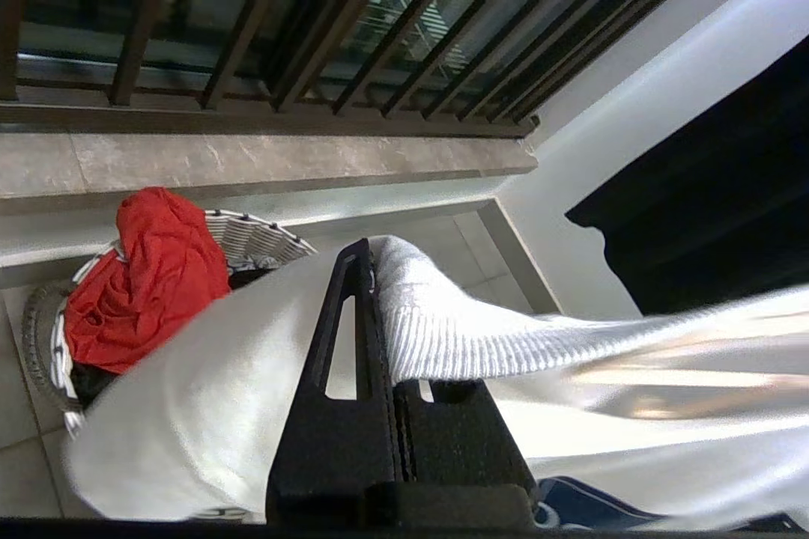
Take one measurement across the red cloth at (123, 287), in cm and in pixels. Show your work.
Actual size ≈ 19.2 cm
Edge pixels: (65, 332), (205, 224)
Size in pixels = √((205 - 65)² + (332 - 224)²) = 177 px
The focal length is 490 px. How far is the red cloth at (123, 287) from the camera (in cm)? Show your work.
Distance = focal length × actual size / size in pixels = 490 × 19.2 / 177 = 53.2 cm
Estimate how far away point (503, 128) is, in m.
1.268
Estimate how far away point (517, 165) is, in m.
1.326
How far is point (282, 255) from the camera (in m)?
0.719
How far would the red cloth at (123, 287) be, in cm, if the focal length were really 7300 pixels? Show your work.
Distance = focal length × actual size / size in pixels = 7300 × 19.2 / 177 = 791.9 cm
